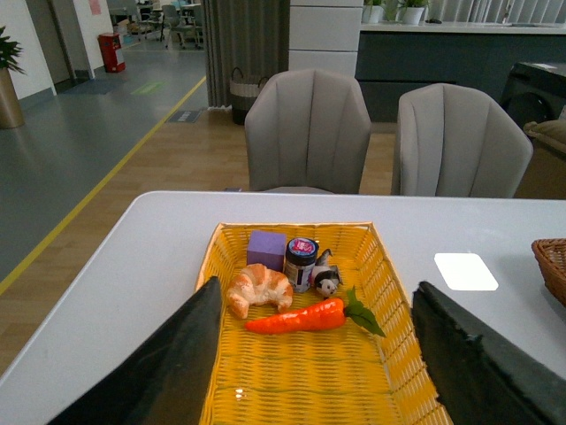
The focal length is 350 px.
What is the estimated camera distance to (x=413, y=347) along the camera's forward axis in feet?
1.361

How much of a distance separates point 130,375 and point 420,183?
1.112 m

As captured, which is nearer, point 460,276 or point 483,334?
point 483,334

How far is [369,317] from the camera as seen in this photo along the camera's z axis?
1.531 feet

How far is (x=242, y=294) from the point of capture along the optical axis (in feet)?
1.621

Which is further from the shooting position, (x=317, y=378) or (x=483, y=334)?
(x=317, y=378)

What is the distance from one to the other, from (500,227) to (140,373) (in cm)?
82.3

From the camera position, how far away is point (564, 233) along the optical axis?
715mm

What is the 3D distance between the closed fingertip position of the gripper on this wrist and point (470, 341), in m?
0.042

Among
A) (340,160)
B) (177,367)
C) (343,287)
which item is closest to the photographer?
(177,367)

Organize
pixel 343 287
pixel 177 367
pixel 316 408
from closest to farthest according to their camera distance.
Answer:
1. pixel 177 367
2. pixel 316 408
3. pixel 343 287

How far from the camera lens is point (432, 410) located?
356 mm

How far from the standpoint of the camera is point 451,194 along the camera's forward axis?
110.4 cm

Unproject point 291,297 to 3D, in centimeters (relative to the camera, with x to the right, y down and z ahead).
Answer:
(1.3, 11.6, 50.9)

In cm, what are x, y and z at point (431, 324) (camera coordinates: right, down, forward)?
(3.7, 2.7, 8.8)

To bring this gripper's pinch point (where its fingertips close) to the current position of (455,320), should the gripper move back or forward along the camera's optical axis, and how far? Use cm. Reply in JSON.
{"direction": "back", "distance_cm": 2.2}

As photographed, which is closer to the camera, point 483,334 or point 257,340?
point 483,334

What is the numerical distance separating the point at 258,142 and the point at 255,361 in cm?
83.0

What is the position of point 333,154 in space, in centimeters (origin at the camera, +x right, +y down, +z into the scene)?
(17.0, -20.9, 117.5)

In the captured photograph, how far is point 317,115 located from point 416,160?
1.115 ft

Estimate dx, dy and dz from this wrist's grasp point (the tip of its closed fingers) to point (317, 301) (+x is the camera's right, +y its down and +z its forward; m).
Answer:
(0.043, 0.106, 0.433)

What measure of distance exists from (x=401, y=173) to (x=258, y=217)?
50.9 cm

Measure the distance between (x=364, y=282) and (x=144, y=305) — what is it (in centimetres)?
34.5

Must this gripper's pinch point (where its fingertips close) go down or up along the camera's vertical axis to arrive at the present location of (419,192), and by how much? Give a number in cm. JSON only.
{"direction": "up", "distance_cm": 9.8}

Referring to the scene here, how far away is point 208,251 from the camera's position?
1.758ft

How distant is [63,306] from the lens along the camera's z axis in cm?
54.4

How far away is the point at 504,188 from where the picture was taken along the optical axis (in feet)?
3.407
